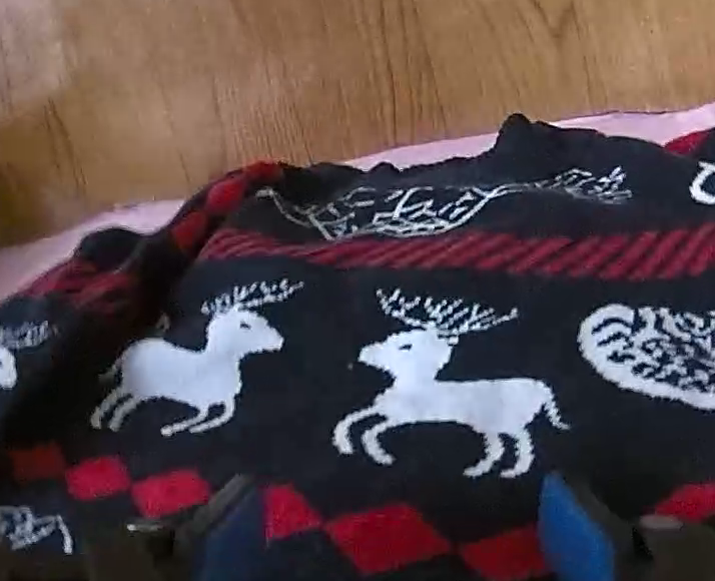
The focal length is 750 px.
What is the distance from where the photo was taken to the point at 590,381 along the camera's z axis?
16.0 centimetres

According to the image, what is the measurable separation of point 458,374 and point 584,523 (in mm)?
80

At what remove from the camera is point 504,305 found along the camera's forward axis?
19.5 cm

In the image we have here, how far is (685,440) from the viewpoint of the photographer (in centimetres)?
13.0

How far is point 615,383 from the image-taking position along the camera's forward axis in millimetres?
156

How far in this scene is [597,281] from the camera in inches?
7.43

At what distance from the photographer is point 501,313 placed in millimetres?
193

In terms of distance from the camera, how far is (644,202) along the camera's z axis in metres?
0.206

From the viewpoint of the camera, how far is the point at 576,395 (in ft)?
0.516

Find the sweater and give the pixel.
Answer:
(417, 373)

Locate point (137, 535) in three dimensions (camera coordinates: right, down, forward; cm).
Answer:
(-2.9, 3.1, 9.0)

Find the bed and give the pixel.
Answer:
(16, 267)

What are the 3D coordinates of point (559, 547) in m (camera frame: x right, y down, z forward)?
(0.031, 0.040, 0.109)
